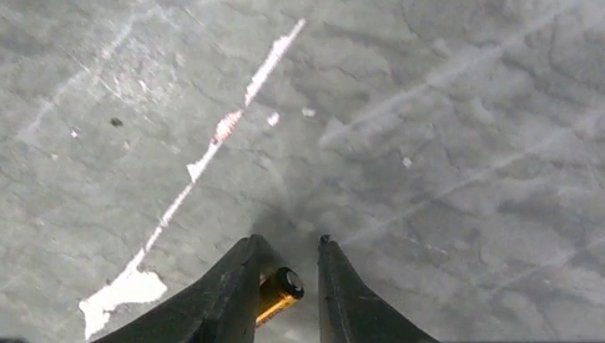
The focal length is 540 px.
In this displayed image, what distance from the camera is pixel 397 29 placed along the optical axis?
12.9 centimetres

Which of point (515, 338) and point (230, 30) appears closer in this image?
point (230, 30)

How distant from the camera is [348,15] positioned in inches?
5.04

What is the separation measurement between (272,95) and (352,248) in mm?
49

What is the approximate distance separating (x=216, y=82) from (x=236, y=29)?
1.4 centimetres

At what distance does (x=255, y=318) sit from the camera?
5.35 inches

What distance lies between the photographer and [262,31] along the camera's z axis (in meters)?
0.130

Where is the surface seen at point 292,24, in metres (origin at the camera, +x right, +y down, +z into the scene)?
(-0.002, -0.035, 0.129)

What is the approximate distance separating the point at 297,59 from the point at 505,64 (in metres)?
0.051

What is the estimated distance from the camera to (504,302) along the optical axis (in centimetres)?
15.7

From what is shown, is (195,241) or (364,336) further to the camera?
(195,241)

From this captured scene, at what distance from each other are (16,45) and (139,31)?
31 millimetres

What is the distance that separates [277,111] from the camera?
137mm

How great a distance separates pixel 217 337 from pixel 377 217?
7.4 centimetres

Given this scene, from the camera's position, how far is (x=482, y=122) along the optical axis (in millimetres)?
137

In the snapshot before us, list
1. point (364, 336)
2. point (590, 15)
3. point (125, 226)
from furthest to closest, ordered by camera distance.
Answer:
point (125, 226), point (590, 15), point (364, 336)

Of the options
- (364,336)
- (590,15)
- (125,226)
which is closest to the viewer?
(364,336)

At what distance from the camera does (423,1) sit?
4.97 inches

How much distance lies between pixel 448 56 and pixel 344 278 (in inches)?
2.35

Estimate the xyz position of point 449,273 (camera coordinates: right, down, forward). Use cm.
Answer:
(4.2, 2.9, 15.3)

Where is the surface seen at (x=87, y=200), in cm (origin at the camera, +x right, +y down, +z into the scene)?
(-5.9, 0.8, 14.8)

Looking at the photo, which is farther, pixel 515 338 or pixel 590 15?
pixel 515 338

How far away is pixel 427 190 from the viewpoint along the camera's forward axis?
144 millimetres
